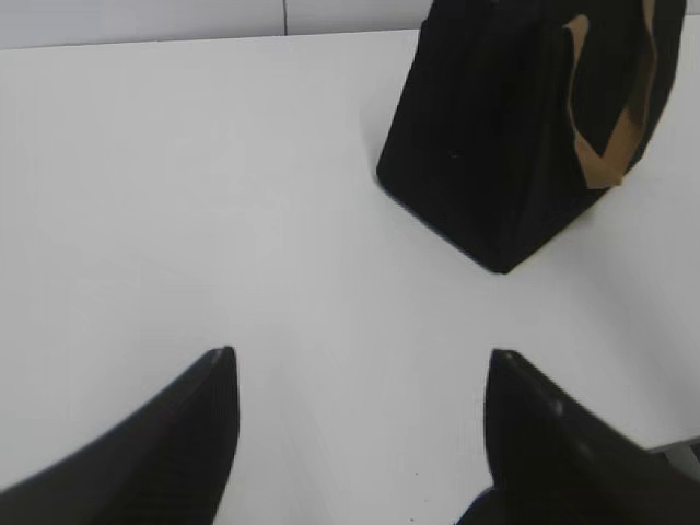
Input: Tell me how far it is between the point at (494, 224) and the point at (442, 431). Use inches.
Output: about 6.2in
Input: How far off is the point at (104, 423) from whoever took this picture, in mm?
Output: about 316mm
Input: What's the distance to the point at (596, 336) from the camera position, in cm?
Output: about 39.3cm
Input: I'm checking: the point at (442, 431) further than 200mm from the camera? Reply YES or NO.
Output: YES
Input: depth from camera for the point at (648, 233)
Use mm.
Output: about 474mm
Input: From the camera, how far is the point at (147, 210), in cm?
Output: about 43.7cm
